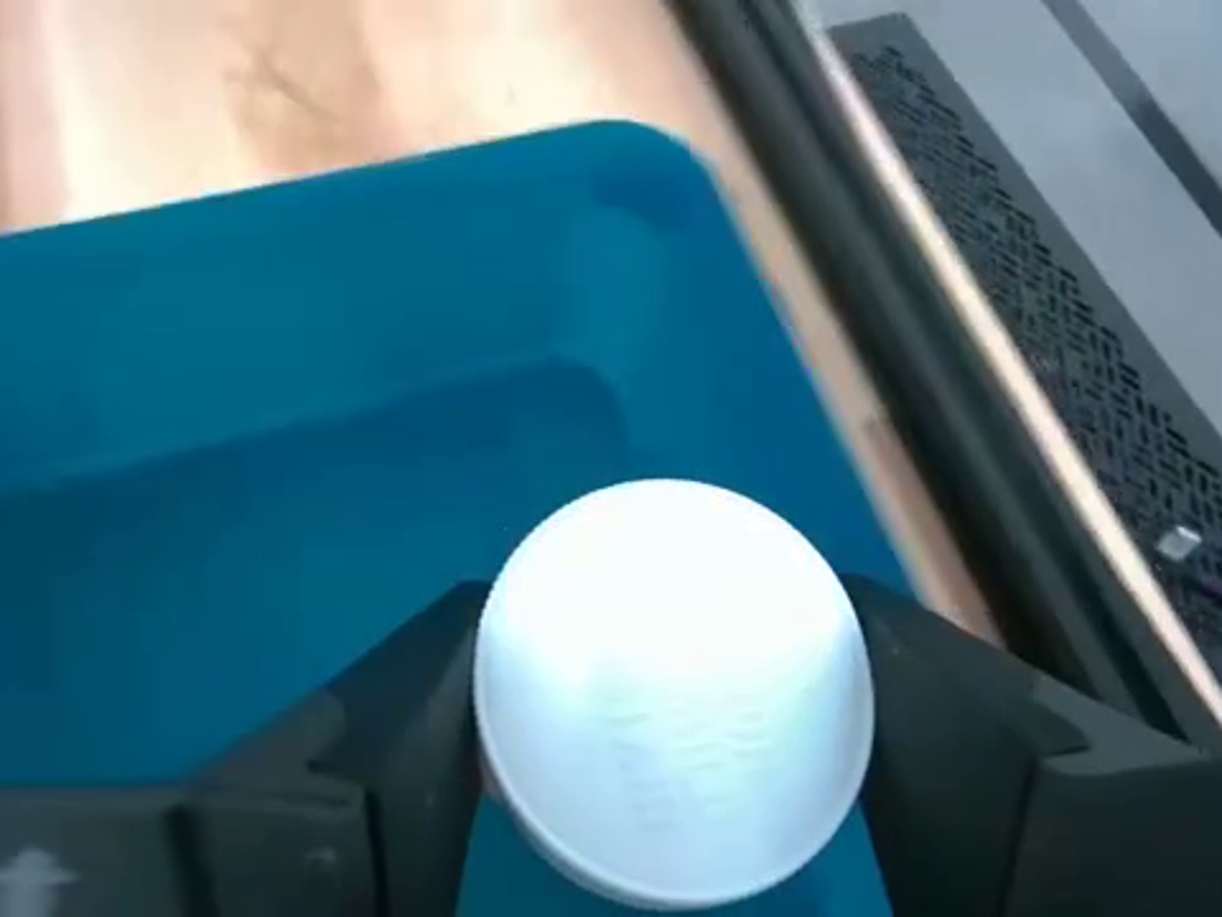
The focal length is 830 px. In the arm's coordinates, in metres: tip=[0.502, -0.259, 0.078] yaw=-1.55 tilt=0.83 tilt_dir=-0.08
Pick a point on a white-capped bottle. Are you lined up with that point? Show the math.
White-capped bottle: at (673, 689)
Spot straight below the gripper: (630, 603)
Offset right in the image ≈ 0.001 m
Offset up in the image ≈ -0.014 m
Image right, in the arm's axes = (cos(yaw), sin(yaw)) = (cos(-1.55), sin(-1.55)) = (0.021, -1.000)
Image up, in the arm's axes = (-sin(yaw), cos(yaw)) = (1.000, 0.021)
Move = offset right × image right + offset up × image up = 0.001 × (0.021, -1.000) + (-0.014) × (1.000, 0.021) = (-0.014, -0.001) m
Target = tip + move = (0.502, -0.259) + (-0.014, -0.001) = (0.488, -0.260) m
Length of the move = √((-0.014)² + (-0.001)²) = 0.014 m
Lined up (within 0.02 m)? 0.014 < 0.02, so yes
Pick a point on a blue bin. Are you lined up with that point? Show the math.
Blue bin: at (243, 485)
Spot straight below the gripper: (630, 603)
Offset right in the image ≈ -0.072 m
Offset up in the image ≈ 0.048 m
Image right, in the arm's axes = (cos(yaw), sin(yaw)) = (cos(-1.55), sin(-1.55)) = (0.021, -1.000)
Image up, in the arm's axes = (-sin(yaw), cos(yaw)) = (1.000, 0.021)
Move = offset right × image right + offset up × image up = -0.072 × (0.021, -1.000) + 0.048 × (1.000, 0.021) = (0.046, 0.073) m
Target = tip + move = (0.502, -0.259) + (0.046, 0.073) = (0.548, -0.186) m
Length of the move = √(0.046² + 0.073²) = 0.086 m
Lined up (within 0.02 m)? 0.086 ≥ 0.02, so no
